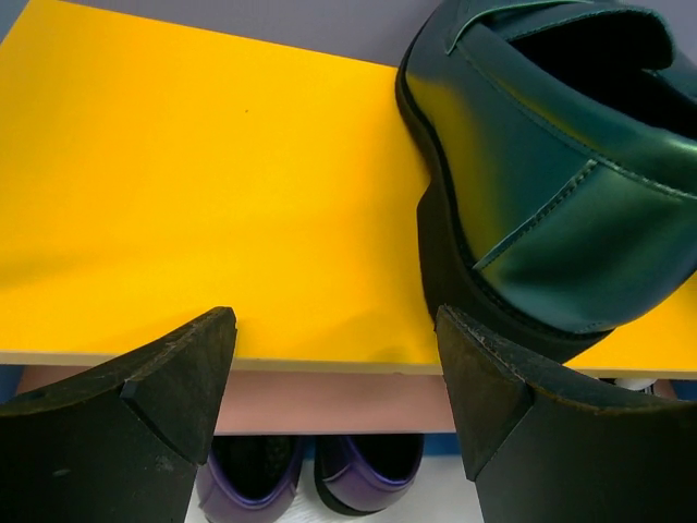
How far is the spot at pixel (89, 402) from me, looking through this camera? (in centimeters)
roughly 6.9 cm
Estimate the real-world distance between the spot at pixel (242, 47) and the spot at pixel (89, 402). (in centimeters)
roughly 22.3 cm
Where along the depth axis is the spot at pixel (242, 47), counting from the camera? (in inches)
roughly 9.3 in
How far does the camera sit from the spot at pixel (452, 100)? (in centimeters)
roughly 17.1 cm
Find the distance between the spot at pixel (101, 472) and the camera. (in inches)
roughly 2.8 in
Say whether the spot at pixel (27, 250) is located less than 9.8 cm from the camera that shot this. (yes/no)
no
